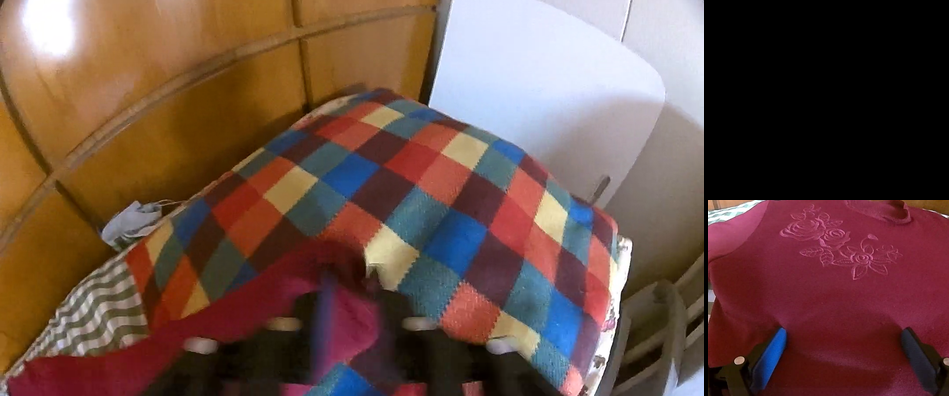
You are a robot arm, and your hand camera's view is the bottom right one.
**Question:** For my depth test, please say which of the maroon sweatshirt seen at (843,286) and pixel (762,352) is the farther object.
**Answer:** That would be the maroon sweatshirt seen at (843,286).

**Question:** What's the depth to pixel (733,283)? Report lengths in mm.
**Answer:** Roughly 125 millimeters.

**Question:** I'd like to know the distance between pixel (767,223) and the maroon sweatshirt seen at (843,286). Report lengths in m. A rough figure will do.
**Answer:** Approximately 0.14 meters.

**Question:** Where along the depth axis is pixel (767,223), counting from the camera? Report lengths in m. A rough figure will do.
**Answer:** 0.17 meters.

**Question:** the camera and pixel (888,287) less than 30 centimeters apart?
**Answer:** Yes.

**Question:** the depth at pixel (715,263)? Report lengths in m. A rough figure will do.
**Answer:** Roughly 0.13 meters from the viewpoint.

